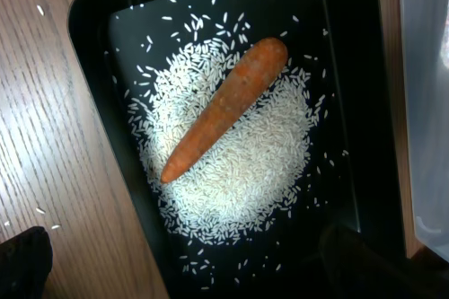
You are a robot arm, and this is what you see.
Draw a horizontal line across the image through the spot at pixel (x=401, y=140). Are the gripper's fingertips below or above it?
below
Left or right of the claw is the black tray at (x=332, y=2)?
right
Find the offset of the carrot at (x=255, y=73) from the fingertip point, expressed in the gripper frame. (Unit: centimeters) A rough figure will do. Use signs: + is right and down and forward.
(5, -3, 12)
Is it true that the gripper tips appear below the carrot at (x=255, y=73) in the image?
yes
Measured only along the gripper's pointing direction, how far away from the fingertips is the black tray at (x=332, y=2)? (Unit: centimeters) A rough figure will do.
16
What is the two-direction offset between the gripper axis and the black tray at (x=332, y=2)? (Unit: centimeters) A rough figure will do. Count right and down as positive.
(11, -7)
